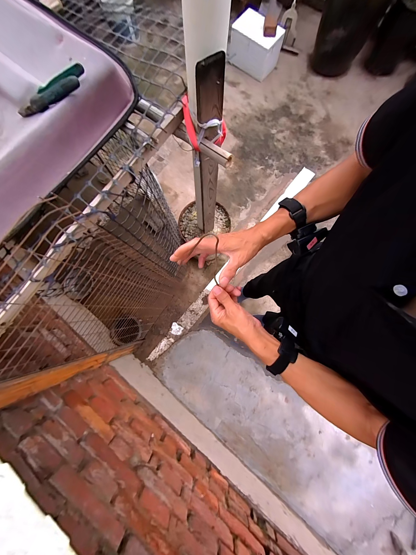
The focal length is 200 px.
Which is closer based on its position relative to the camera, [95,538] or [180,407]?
[95,538]

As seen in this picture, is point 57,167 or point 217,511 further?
point 217,511

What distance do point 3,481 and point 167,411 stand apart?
2.635 feet

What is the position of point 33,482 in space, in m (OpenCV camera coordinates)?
(-0.409, 0.482, 0.465)

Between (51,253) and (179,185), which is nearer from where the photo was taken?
(51,253)

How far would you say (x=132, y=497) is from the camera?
0.591 meters

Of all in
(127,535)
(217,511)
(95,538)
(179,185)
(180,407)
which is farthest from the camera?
(179,185)

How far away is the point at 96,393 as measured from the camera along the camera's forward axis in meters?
0.830

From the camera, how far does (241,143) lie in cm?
155.3

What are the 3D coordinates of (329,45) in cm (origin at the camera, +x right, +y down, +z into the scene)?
(90.8, -172.9, 147.7)

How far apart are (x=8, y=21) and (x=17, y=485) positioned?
1.044 m

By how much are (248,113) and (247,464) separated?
245.6cm

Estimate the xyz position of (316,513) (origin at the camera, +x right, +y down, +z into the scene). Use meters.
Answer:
(0.605, 1.317, 1.105)

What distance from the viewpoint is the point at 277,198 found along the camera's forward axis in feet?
4.712

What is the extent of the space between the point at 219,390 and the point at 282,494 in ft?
2.117

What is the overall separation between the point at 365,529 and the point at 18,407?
1815mm

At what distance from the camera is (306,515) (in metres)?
1.121

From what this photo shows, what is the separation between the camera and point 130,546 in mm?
494

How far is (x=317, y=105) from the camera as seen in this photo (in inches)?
62.97

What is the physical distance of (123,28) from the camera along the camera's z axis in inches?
18.87

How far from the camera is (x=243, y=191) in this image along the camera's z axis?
1495mm

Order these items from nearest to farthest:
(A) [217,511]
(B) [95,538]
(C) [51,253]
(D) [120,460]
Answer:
1. (C) [51,253]
2. (B) [95,538]
3. (D) [120,460]
4. (A) [217,511]

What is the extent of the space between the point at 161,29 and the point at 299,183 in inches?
50.84
